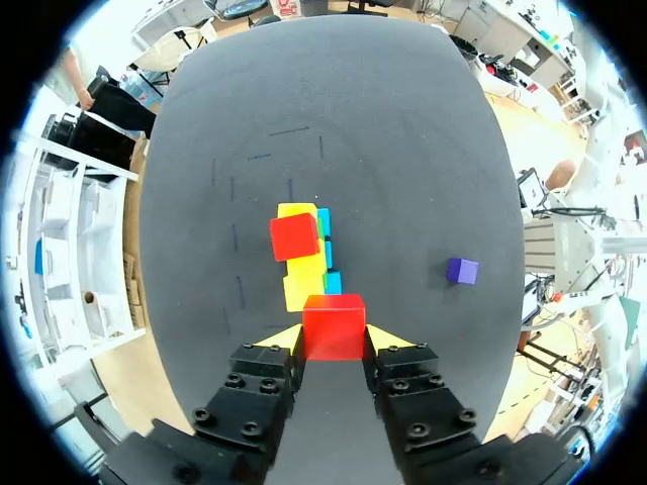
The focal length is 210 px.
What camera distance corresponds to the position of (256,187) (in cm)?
26.5

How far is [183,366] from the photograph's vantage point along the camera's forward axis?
26.0 cm

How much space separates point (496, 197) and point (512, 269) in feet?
0.399

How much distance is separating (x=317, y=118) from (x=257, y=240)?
7.58 inches

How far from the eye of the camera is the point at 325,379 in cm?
26.0

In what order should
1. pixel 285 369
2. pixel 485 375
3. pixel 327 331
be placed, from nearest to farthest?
1. pixel 285 369
2. pixel 327 331
3. pixel 485 375

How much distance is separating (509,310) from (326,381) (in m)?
0.321

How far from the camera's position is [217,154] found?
10.47 inches

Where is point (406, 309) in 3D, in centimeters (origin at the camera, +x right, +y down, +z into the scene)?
(9.7, 8.3, 26.1)

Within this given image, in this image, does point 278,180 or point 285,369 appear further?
point 278,180

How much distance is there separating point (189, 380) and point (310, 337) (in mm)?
348

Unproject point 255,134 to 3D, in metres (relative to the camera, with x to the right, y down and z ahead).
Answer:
(-0.115, -0.165, 0.266)

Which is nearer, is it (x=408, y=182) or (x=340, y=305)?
(x=340, y=305)

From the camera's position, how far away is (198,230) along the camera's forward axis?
26.4cm

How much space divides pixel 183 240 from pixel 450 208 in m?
0.392

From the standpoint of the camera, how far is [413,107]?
0.870 ft

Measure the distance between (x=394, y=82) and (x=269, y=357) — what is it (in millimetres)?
394

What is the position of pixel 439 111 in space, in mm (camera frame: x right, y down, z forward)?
(173, -222, 265)

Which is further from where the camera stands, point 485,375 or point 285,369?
point 485,375

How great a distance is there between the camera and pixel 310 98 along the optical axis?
267 mm

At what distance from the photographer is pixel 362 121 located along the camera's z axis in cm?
26.5

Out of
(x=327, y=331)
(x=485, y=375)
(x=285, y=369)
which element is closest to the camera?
(x=285, y=369)

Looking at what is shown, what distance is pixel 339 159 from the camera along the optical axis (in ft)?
0.868
